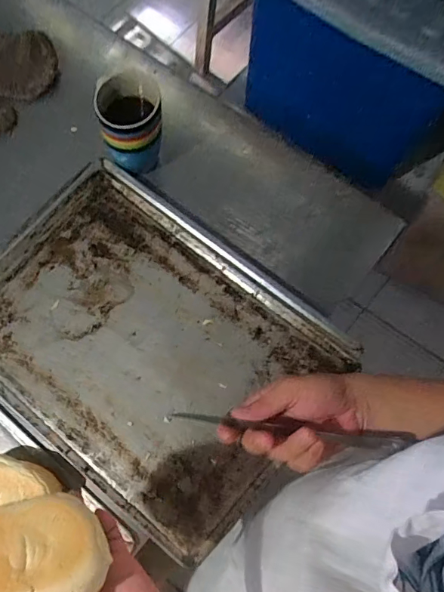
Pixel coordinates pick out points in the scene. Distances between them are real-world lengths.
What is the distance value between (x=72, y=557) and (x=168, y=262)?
417 millimetres

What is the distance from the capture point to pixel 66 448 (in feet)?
1.609

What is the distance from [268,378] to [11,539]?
36.0cm

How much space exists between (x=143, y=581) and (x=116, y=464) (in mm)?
204

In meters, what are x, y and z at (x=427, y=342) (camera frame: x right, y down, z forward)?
(0.636, 0.203, 1.582)

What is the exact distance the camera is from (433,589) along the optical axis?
0.788 ft

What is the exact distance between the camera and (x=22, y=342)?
1.786 ft

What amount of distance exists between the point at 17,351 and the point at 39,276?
0.358ft

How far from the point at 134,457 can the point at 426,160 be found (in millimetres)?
1680

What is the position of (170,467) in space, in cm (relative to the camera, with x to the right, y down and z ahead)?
(-6.7, 21.5, 49.4)

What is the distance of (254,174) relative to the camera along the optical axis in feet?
2.402

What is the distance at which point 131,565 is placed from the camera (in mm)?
306

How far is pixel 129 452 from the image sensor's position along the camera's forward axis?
1.633ft

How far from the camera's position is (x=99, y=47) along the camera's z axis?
2.750 feet

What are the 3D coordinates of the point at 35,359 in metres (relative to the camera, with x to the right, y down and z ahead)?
(-0.248, 0.091, 0.538)

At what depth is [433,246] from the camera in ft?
4.557

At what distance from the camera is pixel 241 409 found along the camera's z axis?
0.390 m
